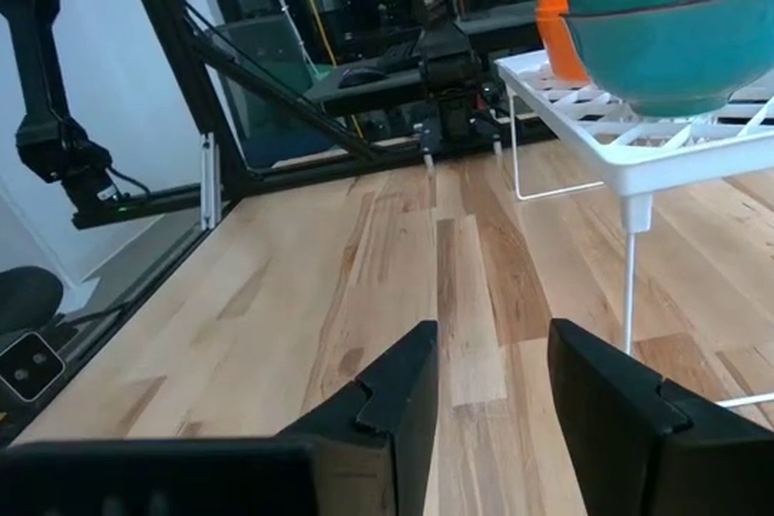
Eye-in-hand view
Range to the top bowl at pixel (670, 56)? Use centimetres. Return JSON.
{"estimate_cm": 20}

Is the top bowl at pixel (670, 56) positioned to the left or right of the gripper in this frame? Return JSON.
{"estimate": "right"}

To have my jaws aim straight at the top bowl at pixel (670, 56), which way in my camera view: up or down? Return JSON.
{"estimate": "up"}

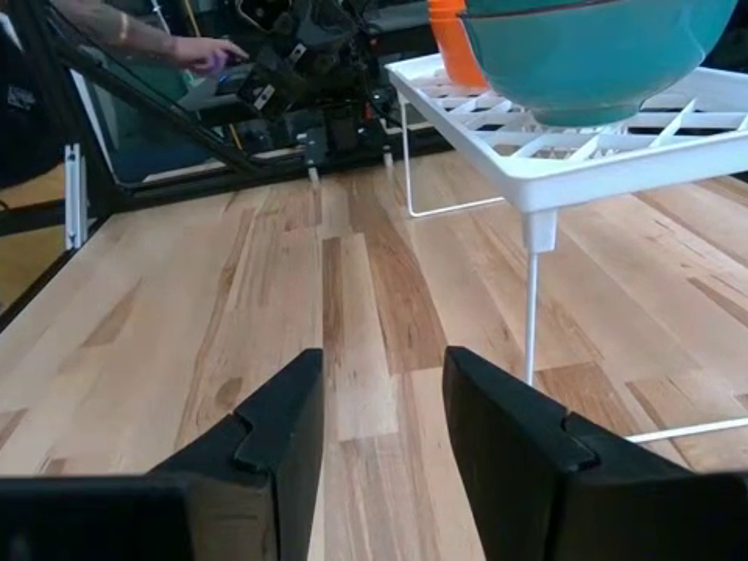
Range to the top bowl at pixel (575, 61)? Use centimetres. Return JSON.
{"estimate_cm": 20}

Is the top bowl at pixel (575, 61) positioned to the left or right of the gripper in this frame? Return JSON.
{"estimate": "right"}

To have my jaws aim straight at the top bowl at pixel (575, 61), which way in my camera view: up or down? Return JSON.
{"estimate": "up"}

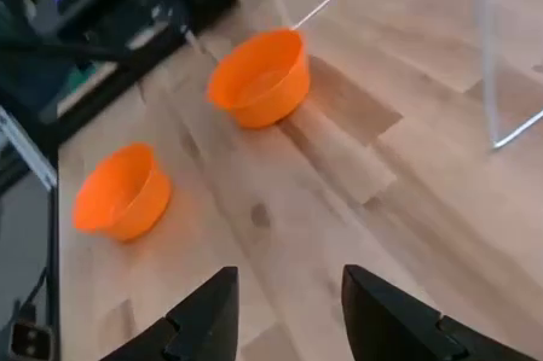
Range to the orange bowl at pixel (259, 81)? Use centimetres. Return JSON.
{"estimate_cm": 48}

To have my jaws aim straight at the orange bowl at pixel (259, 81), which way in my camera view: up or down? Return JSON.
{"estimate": "up"}

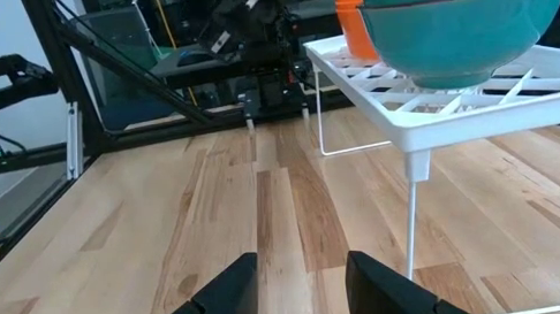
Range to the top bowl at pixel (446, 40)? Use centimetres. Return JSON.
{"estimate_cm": 20}

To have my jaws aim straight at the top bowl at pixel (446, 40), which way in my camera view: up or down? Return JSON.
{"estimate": "up"}

